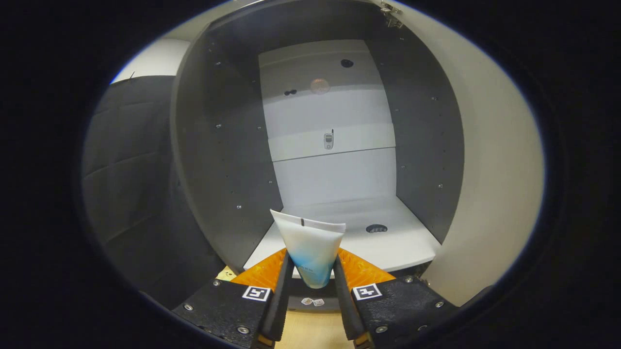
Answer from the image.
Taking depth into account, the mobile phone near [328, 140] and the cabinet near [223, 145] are 258 mm apart.
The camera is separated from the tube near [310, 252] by 103 mm.
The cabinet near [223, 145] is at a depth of 227 mm.
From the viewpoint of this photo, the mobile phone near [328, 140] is 396 mm away.
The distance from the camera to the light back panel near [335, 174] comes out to 422 mm.
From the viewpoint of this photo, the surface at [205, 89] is 165 mm away.
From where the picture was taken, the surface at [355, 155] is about 400 mm away.
